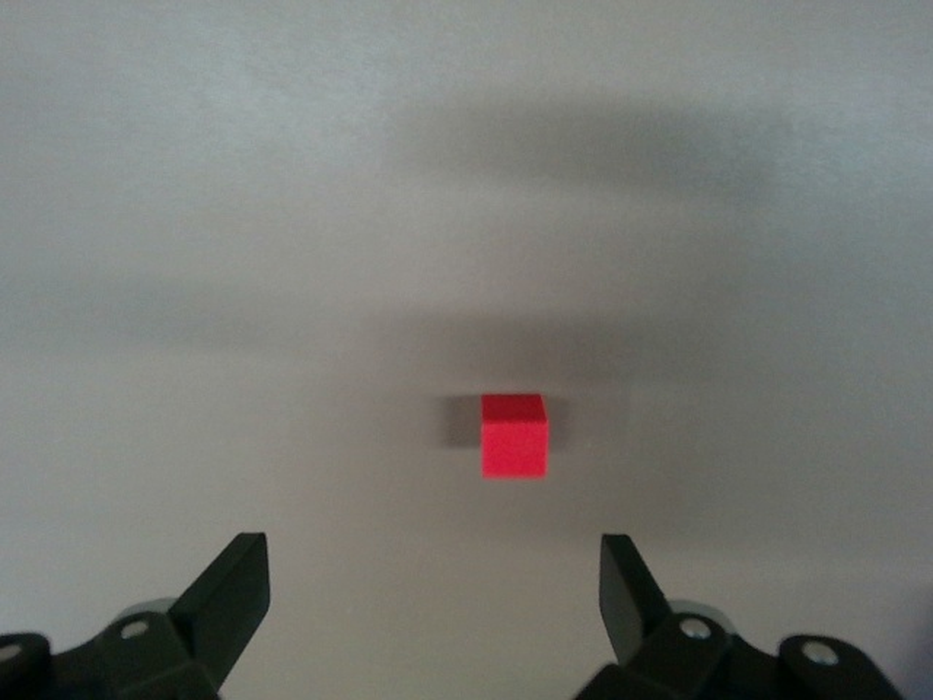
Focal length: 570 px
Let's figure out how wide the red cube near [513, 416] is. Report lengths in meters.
0.033 meters
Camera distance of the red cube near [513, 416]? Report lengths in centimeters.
28.6 centimeters
